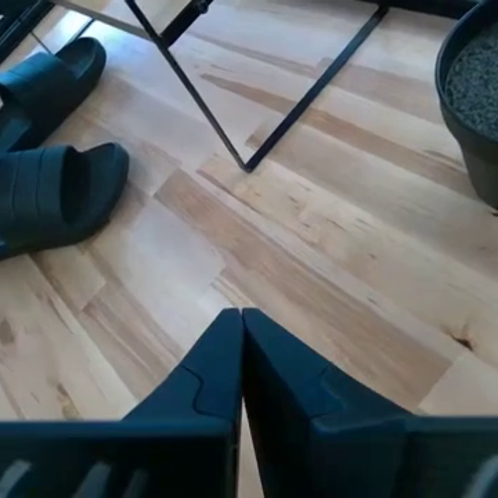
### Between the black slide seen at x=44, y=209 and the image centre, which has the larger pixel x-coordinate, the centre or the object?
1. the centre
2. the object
1

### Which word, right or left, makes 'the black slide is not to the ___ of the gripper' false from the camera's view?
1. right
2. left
2

